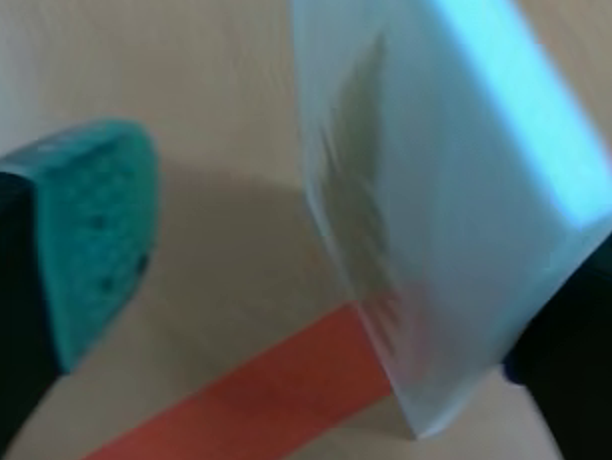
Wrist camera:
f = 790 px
> Estimate the distance between the camera and the surface at x=69, y=77. Answer in centimeters. A rough figure will do. Answer in a sentence.
The surface at x=69, y=77 sits 20 cm from the camera.
> Depth-wise, the surface at x=609, y=317 or the surface at x=343, y=287: which comes first? Answer in a sentence.
Of the surface at x=609, y=317 and the surface at x=343, y=287, the lower depth value goes to the surface at x=609, y=317.
> From the camera's point of view, is the surface at x=3, y=33 or the surface at x=17, y=447 farther away? Answer in a sentence.
Of the surface at x=17, y=447 and the surface at x=3, y=33, the one with the larger depth is the surface at x=3, y=33.
